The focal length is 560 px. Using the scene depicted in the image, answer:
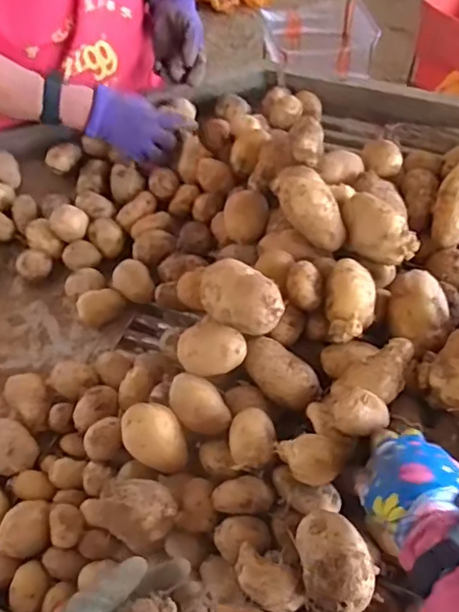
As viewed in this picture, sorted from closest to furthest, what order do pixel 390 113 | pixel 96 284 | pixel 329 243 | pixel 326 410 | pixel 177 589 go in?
pixel 177 589, pixel 326 410, pixel 329 243, pixel 96 284, pixel 390 113

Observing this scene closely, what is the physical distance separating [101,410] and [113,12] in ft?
2.136

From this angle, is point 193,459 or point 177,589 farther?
point 193,459

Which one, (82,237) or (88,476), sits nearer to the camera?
(88,476)

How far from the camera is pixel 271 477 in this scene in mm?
606

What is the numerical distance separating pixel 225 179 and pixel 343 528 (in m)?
0.613

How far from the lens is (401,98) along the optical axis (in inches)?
41.11

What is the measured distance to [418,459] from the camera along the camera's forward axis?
1.578 feet

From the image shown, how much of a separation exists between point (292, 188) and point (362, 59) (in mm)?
1111

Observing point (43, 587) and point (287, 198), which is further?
point (287, 198)

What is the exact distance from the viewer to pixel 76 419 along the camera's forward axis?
0.719 m

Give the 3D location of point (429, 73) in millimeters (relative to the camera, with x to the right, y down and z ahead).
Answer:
(578, -645, 1724)

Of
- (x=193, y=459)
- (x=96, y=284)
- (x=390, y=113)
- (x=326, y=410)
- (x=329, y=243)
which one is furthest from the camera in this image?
(x=390, y=113)

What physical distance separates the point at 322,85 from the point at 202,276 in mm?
547

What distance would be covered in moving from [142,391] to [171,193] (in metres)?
0.376

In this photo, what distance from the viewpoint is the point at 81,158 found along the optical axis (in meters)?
1.068

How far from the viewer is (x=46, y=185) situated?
107.4 cm

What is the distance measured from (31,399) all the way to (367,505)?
0.472 metres

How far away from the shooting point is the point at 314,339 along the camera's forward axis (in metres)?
0.713

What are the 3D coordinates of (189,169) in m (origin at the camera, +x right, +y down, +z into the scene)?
(-0.061, -0.212, 0.989)

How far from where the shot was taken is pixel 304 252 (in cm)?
76.9

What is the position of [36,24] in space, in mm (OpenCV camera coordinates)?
(-280, -402, 957)

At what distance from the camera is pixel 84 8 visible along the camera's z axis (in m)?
0.960
